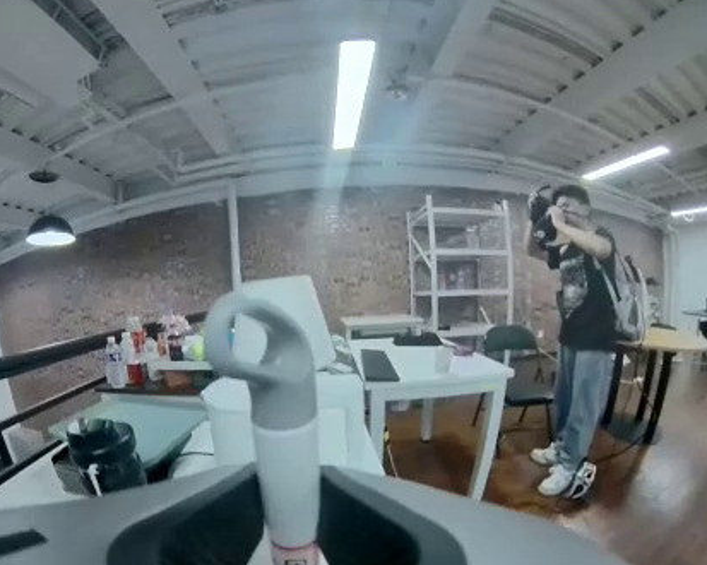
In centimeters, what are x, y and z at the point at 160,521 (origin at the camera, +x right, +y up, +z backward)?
(-4.9, -6.3, -3.7)

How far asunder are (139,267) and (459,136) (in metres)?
4.55

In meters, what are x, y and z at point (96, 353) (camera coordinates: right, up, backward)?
(-3.669, -0.897, -2.468)

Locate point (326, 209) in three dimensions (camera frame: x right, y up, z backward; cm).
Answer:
(-31.4, 89.0, -314.3)

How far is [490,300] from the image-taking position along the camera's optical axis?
3.40m

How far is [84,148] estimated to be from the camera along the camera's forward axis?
71.15 inches

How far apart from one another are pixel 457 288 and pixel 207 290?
2.92 meters

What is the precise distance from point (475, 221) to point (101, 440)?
3570 mm

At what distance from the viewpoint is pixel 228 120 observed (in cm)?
236.1

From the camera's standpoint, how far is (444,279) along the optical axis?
2.78 m

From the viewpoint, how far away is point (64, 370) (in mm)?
2280

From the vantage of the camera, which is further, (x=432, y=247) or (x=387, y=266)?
(x=387, y=266)

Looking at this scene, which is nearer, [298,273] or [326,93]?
[326,93]

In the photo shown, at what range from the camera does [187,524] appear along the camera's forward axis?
41 mm

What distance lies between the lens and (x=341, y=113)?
1.81 meters

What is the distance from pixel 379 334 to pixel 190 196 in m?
2.88

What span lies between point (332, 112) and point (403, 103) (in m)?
0.71

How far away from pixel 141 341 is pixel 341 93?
1.91 metres

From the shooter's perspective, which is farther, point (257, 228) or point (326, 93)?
point (257, 228)

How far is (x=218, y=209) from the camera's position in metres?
2.97

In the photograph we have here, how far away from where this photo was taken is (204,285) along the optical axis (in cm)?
287.3
